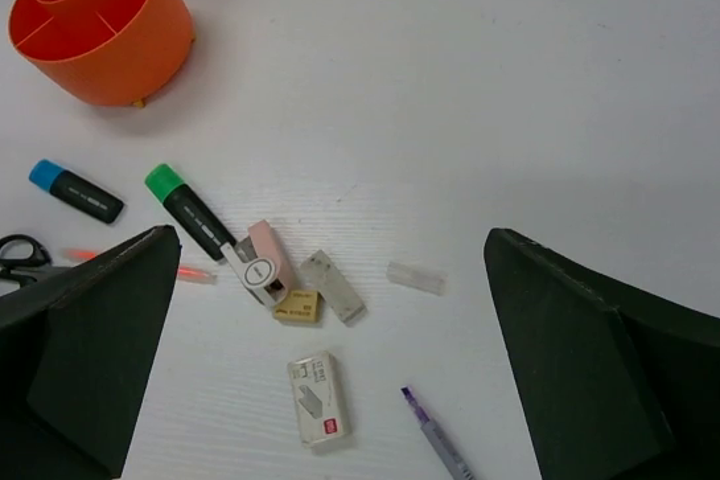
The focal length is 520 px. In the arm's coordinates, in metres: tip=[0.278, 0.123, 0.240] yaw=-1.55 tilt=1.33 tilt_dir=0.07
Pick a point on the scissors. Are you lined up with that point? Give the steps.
Scissors: at (25, 270)
Going straight down, the gripper lands at: (412, 349)
Offset right in the image ≈ -0.334 m
Offset up in the image ≈ 0.074 m
Image right, in the arm's axes = (cos(yaw), sin(yaw)) = (cos(-1.55), sin(-1.55)) = (0.021, -1.000)
Image up, in the arm's axes = (-sin(yaw), cos(yaw)) = (1.000, 0.021)
Move = offset right × image right + offset up × image up = -0.334 × (0.021, -1.000) + 0.074 × (1.000, 0.021) = (0.067, 0.336) m
Target = tip + move = (0.278, 0.123) + (0.067, 0.336) = (0.345, 0.459) m
Length of the move = √(0.067² + 0.336²) = 0.343 m
Lined up (within 0.02 m)? 0.343 ≥ 0.02, so no
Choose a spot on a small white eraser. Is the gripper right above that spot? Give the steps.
Small white eraser: at (399, 274)
Going straight down, the gripper lands at: (412, 349)
Offset right in the image ≈ -0.006 m
Offset up in the image ≈ 0.052 m
Image right, in the arm's axes = (cos(yaw), sin(yaw)) = (cos(-1.55), sin(-1.55)) = (0.021, -1.000)
Image up, in the arm's axes = (-sin(yaw), cos(yaw)) = (1.000, 0.021)
Move = offset right × image right + offset up × image up = -0.006 × (0.021, -1.000) + 0.052 × (1.000, 0.021) = (0.052, 0.007) m
Target = tip + move = (0.278, 0.123) + (0.052, 0.007) = (0.330, 0.130) m
Length of the move = √(0.052² + 0.007²) = 0.052 m
Lined up (within 0.02 m)? 0.052 ≥ 0.02, so no
